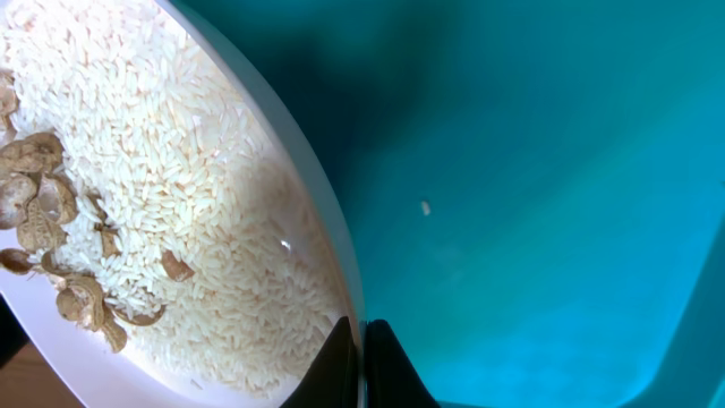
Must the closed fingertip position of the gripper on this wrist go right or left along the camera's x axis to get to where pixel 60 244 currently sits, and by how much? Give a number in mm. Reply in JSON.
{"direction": "left", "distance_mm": 101}

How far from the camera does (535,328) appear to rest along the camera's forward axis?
0.152 m

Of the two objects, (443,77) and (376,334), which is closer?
(376,334)

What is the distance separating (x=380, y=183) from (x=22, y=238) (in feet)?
0.406

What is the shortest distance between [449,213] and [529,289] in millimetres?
46

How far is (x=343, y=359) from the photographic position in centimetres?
7.0

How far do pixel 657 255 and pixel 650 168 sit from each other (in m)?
0.034

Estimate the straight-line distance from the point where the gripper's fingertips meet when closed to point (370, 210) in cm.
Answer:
5.7

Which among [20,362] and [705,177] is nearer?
[705,177]

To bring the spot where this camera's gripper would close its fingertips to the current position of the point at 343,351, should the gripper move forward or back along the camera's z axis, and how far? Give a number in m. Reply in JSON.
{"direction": "back", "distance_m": 0.022}

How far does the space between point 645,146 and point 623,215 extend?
2.4 centimetres

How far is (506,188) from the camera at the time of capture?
0.422 ft

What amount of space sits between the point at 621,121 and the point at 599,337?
0.291 feet

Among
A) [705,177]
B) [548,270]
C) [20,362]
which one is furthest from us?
[20,362]

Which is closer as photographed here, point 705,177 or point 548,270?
point 705,177

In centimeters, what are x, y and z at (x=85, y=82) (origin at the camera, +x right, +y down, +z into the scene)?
(-7.6, -3.3, 9.9)

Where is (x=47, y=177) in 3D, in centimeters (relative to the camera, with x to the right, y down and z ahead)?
(-9.8, -0.9, 11.3)

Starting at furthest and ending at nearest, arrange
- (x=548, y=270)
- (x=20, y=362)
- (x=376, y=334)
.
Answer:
(x=20, y=362) > (x=548, y=270) > (x=376, y=334)

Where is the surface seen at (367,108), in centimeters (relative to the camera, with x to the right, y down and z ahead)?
(0.1, -3.3, 12.6)

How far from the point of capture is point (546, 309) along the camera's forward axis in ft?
0.483

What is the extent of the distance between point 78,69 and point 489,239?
0.459ft

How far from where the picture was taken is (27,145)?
11.0 centimetres

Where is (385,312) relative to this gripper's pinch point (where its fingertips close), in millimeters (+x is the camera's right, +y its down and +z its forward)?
(11, 14, 68)

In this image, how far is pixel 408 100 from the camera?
0.401 ft

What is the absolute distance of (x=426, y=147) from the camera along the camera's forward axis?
5.03 inches

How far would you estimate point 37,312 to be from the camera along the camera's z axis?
13.0 cm

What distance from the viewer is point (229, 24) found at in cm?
12.2
